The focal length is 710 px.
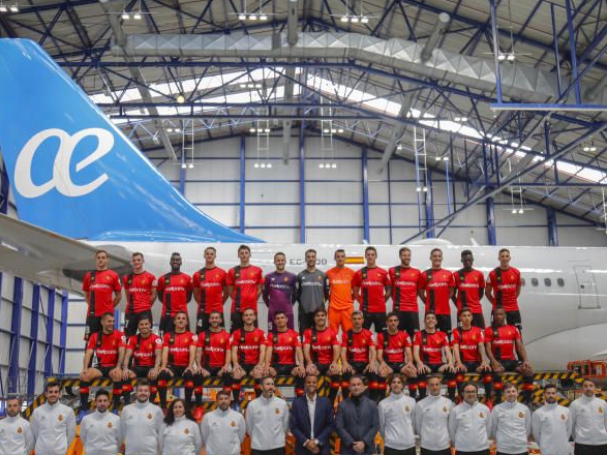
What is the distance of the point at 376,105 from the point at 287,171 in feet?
26.0

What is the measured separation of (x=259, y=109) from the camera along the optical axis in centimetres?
4091

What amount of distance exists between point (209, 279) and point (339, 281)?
6.75 feet

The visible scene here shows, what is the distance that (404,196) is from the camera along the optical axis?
4604 cm

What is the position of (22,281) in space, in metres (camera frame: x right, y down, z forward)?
(-13.50, 2.61, 34.66)

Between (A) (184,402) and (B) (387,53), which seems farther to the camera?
(B) (387,53)

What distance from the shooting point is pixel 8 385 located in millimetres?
32987

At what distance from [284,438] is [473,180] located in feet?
132

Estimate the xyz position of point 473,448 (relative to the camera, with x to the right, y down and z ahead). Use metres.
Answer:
(2.06, 2.67, 8.59)

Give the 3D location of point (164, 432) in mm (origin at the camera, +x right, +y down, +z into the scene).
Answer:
(-1641, 2436, 8520)

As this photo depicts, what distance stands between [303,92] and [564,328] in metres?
26.1

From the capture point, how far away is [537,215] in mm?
47009

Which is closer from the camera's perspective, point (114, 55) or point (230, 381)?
point (230, 381)

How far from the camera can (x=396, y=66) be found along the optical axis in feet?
91.6

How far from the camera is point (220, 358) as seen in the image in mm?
10169

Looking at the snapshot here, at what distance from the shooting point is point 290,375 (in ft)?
32.8

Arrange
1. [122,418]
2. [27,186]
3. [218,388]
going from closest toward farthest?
1. [122,418]
2. [218,388]
3. [27,186]

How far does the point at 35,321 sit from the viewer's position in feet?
118

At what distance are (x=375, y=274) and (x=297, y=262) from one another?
15.3ft

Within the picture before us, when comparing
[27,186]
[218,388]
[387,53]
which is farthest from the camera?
[387,53]

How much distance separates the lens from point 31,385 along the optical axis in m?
35.7

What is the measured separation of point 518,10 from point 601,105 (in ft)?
26.0
